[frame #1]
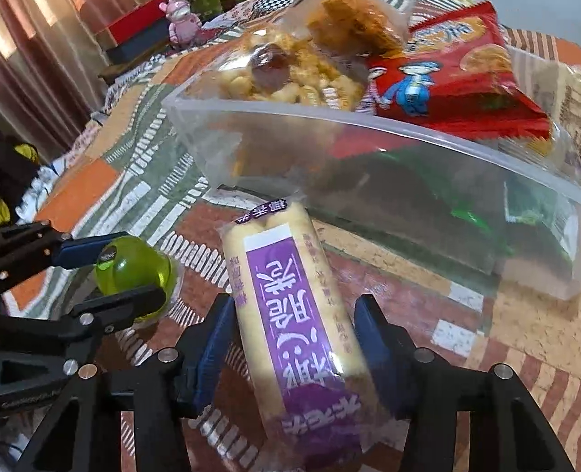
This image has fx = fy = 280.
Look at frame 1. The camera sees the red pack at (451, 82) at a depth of 8.0 cm.
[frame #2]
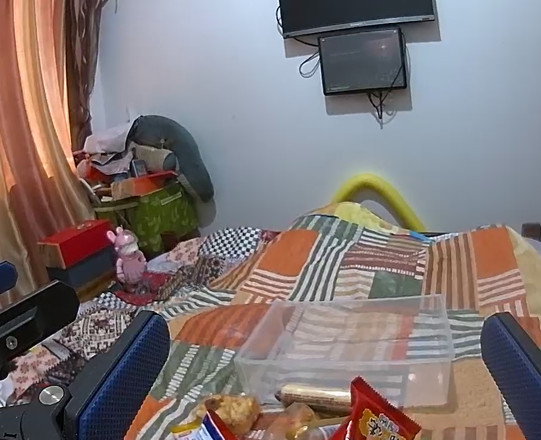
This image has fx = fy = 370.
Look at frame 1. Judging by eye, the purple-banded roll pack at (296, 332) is 9.7 cm from the camera.
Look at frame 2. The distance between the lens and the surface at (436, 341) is 48.3 cm.
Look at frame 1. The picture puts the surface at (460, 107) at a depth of 8.0 cm.
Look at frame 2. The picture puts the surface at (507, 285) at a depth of 63.9 cm.
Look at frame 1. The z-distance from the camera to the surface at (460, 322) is 10.7 cm.
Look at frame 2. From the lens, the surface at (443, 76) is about 147.5 cm away.
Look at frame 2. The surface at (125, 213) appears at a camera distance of 181.6 cm.
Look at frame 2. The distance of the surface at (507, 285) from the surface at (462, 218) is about 111.3 cm.
